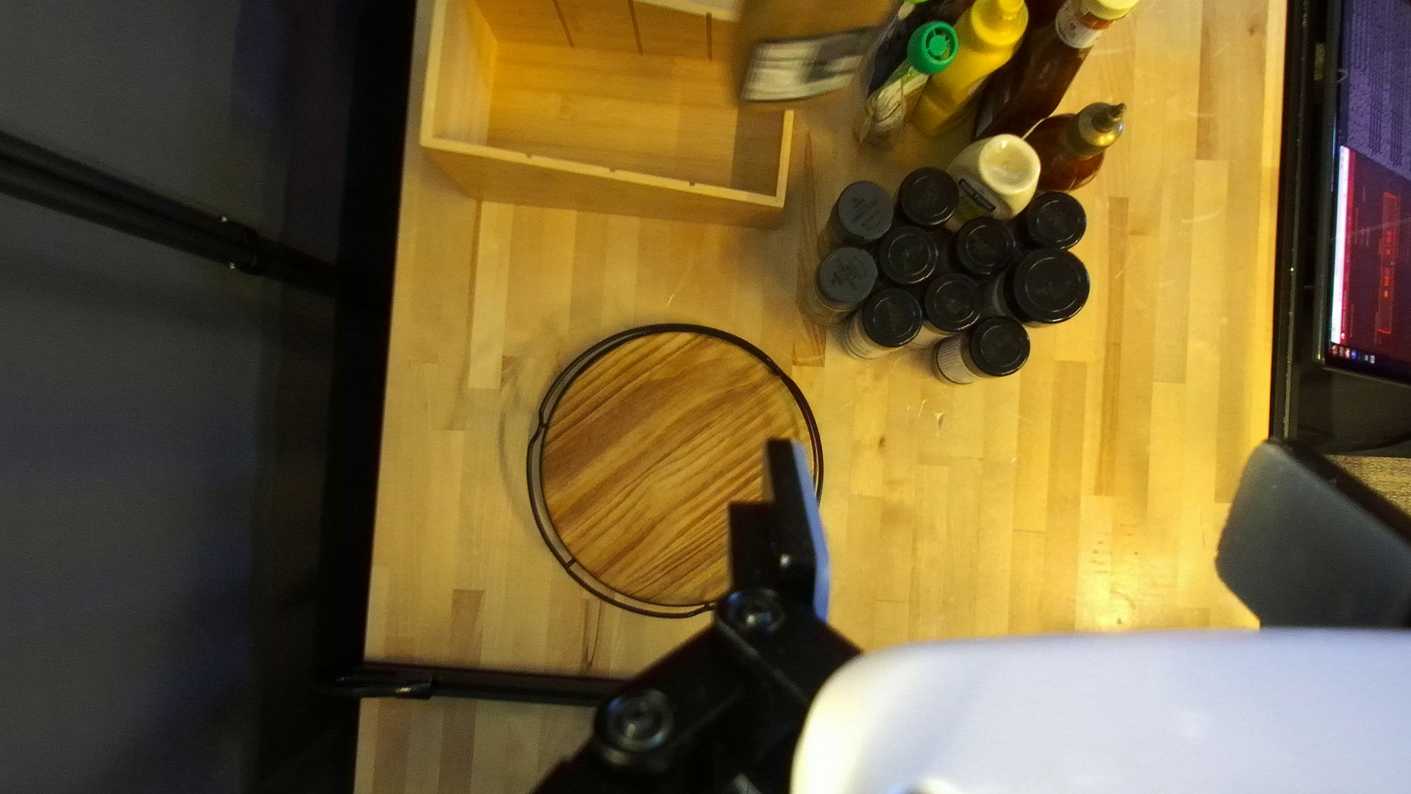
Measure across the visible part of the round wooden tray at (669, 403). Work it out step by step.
True size ~ 24.5 cm
Edge pixels: (565, 567), (762, 352)
Size in the image = sqrt((762 - 565)**2 + (567 - 352)**2) = 292 px
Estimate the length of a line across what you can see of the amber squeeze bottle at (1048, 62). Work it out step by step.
True size ~ 4.3 cm
Edge pixels: (1025, 42), (1071, 82)
Size in the image = sqrt((1071 - 1025)**2 + (82 - 42)**2) = 61 px
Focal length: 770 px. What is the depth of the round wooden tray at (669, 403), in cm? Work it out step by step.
Distance = focal length * true size / size in the image = 770 * 24.5 / 292 = 64.6 cm
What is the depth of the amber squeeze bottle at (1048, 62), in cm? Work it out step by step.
Distance = focal length * true size / size in the image = 770 * 4.3 / 61 = 54.3 cm
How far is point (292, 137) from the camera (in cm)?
78.5
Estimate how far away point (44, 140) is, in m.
0.520
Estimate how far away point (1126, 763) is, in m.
0.068
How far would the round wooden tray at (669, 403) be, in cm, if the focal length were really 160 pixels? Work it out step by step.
Distance = focal length * true size / size in the image = 160 * 24.5 / 292 = 13.4 cm
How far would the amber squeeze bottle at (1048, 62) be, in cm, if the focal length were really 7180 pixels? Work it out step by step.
Distance = focal length * true size / size in the image = 7180 * 4.3 / 61 = 506.1 cm
